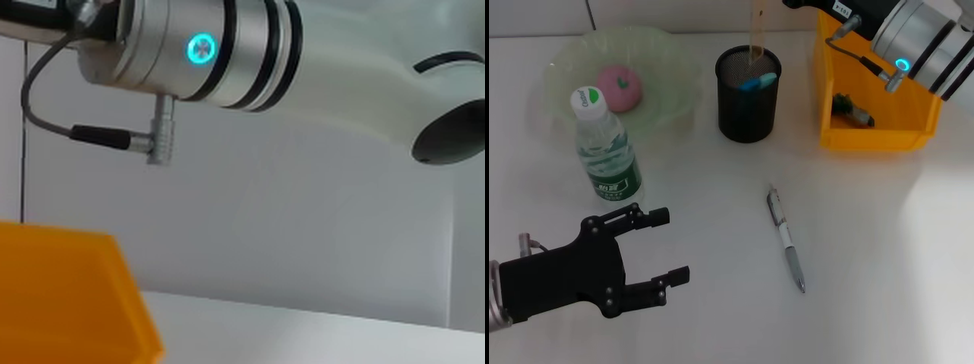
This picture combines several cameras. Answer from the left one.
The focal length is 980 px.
distance from camera to the spot at <163, 179>	90.9 centimetres
real distance the spot at <434, 271> to the spot at <414, 216>	5.0 centimetres
camera range to the spot at <287, 146>	87.7 centimetres
lens-to-spot at <414, 216> distance	86.1 centimetres
lens-to-spot at <390, 343> distance	78.2 centimetres
nearer to lens (the spot at <108, 281> / the spot at <434, 271>)	The spot at <108, 281>
